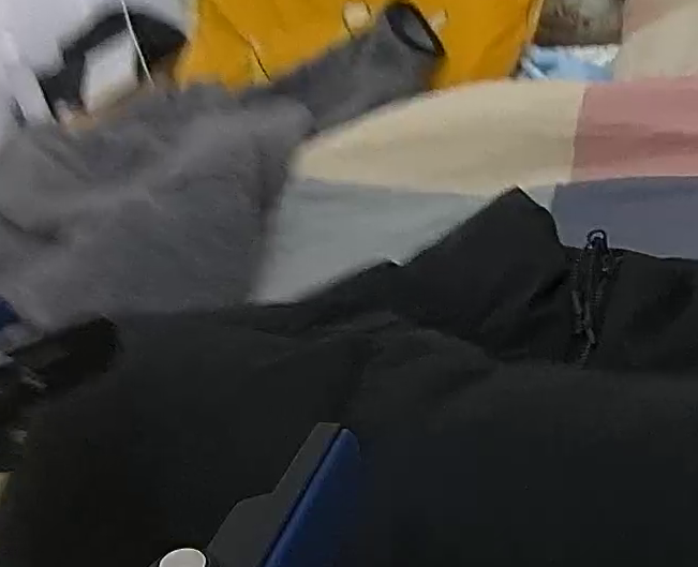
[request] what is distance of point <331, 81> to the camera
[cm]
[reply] Roughly 79 cm.
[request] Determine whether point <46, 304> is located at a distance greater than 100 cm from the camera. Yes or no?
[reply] no
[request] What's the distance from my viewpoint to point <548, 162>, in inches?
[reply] 21 in, roughly.
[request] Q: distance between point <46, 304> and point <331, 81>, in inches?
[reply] They're about 18 in apart.
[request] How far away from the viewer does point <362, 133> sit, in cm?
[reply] Depth: 63 cm.
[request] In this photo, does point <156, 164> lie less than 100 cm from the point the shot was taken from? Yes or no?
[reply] yes
